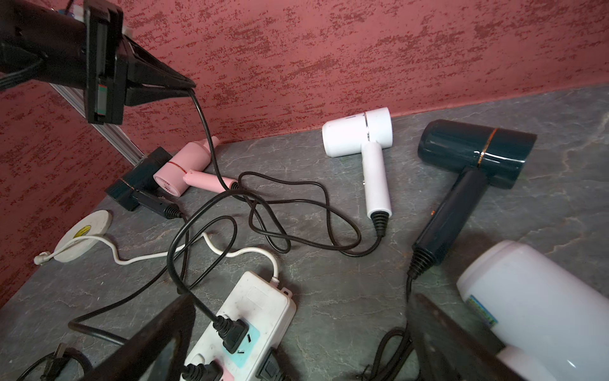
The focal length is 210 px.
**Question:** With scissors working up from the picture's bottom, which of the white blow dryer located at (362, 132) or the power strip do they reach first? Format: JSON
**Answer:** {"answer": "the power strip"}

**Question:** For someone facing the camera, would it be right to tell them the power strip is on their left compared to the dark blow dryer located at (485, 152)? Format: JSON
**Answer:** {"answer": "no"}

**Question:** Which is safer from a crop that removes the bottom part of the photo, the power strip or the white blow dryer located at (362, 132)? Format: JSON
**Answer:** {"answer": "the white blow dryer"}

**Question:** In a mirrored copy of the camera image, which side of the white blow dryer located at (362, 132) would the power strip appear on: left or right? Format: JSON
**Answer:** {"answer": "right"}

